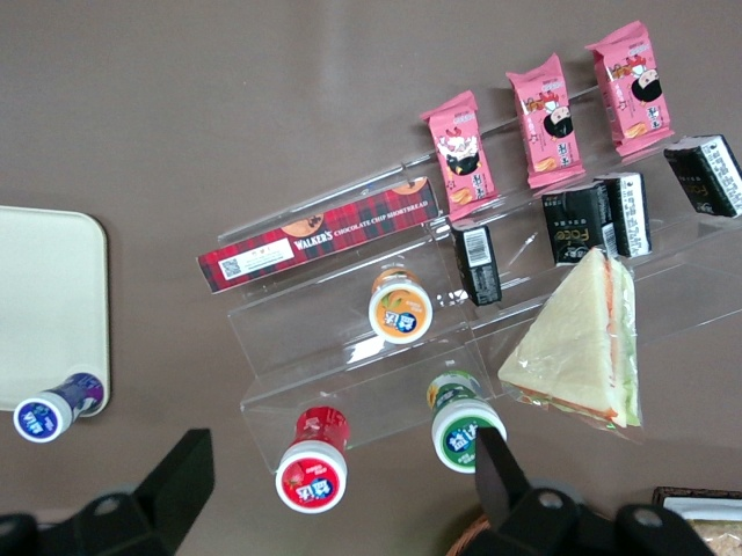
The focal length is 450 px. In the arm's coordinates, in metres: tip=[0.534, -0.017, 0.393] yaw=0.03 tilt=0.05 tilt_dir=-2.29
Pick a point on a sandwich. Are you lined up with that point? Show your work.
Sandwich: at (579, 348)
Where the gripper would land: (375, 296)
Error right in the image ≈ 0.156 m
Error up in the image ≈ -0.033 m
Image right, in the arm's axes = (cos(yaw), sin(yaw)) = (cos(0.03), sin(0.03)) = (1.000, 0.030)
Image up, in the arm's axes = (-sin(yaw), cos(yaw)) = (-0.030, 1.000)
Move = error right × image right + error up × image up = 0.156 × (1.000, 0.030) + (-0.033) × (-0.030, 1.000) = (0.157, -0.028) m
New position = tip + move = (0.534, -0.017) + (0.157, -0.028) = (0.691, -0.045) m
Length of the move = √(0.157² + (-0.028)²) = 0.159 m
Lined up (within 0.02 m)? 0.159 ≥ 0.02, so no
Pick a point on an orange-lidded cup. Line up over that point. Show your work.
Orange-lidded cup: at (400, 312)
Where the gripper would land: (375, 296)
Error right in the image ≈ 0.022 m
Error up in the image ≈ -0.015 m
Image right, in the arm's axes = (cos(yaw), sin(yaw)) = (cos(0.03), sin(0.03)) = (1.000, 0.030)
Image up, in the arm's axes = (-sin(yaw), cos(yaw)) = (-0.030, 1.000)
Move = error right × image right + error up × image up = 0.022 × (1.000, 0.030) + (-0.015) × (-0.030, 1.000) = (0.022, -0.014) m
New position = tip + move = (0.534, -0.017) + (0.022, -0.014) = (0.556, -0.031) m
Length of the move = √(0.022² + (-0.014)²) = 0.026 m
Lined up already (within 0.02 m)? 0.026 ≥ 0.02, so no
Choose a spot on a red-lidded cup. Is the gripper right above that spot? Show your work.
Red-lidded cup: at (312, 475)
Where the gripper would land: (375, 296)
Error right in the image ≈ -0.049 m
Error up in the image ≈ -0.129 m
Image right, in the arm's axes = (cos(yaw), sin(yaw)) = (cos(0.03), sin(0.03)) = (1.000, 0.030)
Image up, in the arm's axes = (-sin(yaw), cos(yaw)) = (-0.030, 1.000)
Move = error right × image right + error up × image up = -0.049 × (1.000, 0.030) + (-0.129) × (-0.030, 1.000) = (-0.045, -0.130) m
New position = tip + move = (0.534, -0.017) + (-0.045, -0.130) = (0.489, -0.147) m
Length of the move = √((-0.045)² + (-0.130)²) = 0.138 m
Lined up (within 0.02 m)? 0.138 ≥ 0.02, so no
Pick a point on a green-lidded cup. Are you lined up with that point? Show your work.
Green-lidded cup: at (460, 431)
Where the gripper would land: (375, 296)
Error right in the image ≈ 0.065 m
Error up in the image ≈ -0.093 m
Image right, in the arm's axes = (cos(yaw), sin(yaw)) = (cos(0.03), sin(0.03)) = (1.000, 0.030)
Image up, in the arm's axes = (-sin(yaw), cos(yaw)) = (-0.030, 1.000)
Move = error right × image right + error up × image up = 0.065 × (1.000, 0.030) + (-0.093) × (-0.030, 1.000) = (0.068, -0.091) m
New position = tip + move = (0.534, -0.017) + (0.068, -0.091) = (0.602, -0.108) m
Length of the move = √(0.068² + (-0.091)²) = 0.114 m
Lined up (within 0.02 m)? 0.114 ≥ 0.02, so no
